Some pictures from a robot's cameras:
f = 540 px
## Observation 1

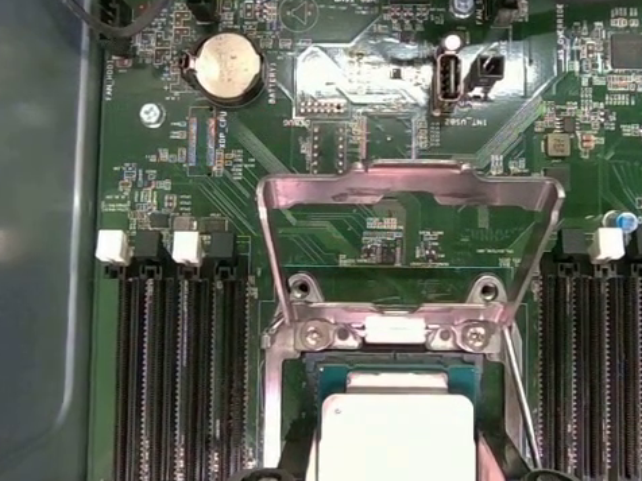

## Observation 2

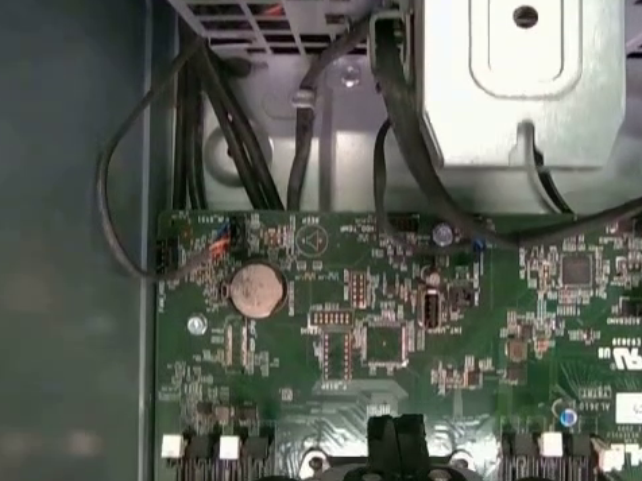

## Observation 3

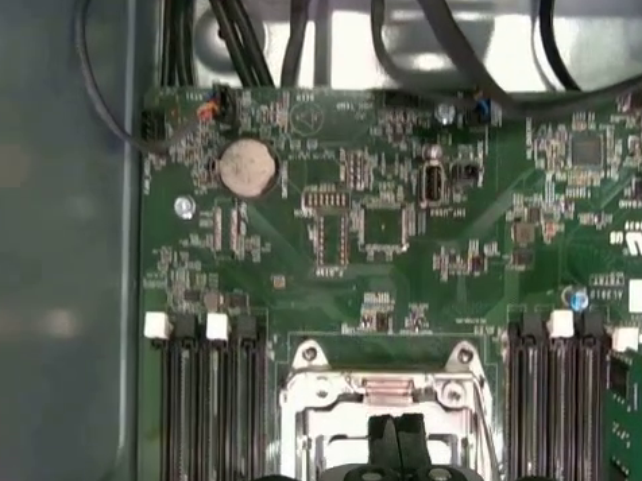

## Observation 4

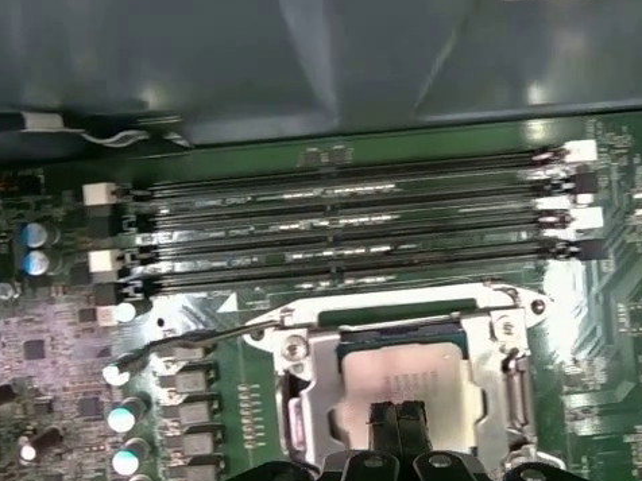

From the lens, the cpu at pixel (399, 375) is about 17 cm away.
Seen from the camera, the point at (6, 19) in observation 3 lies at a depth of 13 cm.
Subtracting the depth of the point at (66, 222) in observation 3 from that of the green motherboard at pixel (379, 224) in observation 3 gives 4 cm.
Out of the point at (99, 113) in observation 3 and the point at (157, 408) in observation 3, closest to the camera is the point at (99, 113) in observation 3.
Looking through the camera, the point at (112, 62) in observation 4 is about 10 cm away.
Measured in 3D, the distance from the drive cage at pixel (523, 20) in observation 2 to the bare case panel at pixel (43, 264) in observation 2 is 14 cm.
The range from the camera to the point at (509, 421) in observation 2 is 21 cm.
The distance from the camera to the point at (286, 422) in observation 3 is 20 cm.
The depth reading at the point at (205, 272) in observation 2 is 21 cm.
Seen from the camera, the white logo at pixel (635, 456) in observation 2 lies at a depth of 20 cm.
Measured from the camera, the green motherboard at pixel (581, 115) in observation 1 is 16 cm away.
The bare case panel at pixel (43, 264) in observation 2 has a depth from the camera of 15 cm.
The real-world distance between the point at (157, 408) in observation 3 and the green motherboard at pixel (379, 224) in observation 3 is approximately 11 cm.
